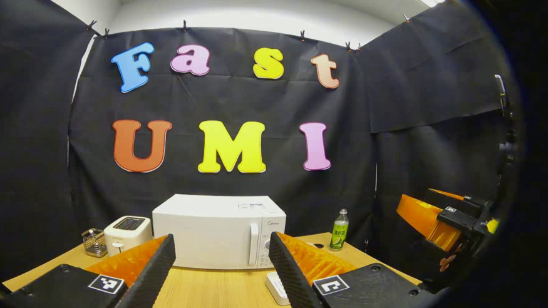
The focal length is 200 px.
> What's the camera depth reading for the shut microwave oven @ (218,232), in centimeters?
50.4
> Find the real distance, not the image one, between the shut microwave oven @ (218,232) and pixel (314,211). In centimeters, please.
63.6
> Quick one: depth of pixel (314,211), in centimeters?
101.4
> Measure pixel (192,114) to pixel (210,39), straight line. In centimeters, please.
54.0
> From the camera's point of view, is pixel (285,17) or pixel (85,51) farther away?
pixel (285,17)
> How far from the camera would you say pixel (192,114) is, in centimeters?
90.5
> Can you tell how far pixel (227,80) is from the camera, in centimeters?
96.8
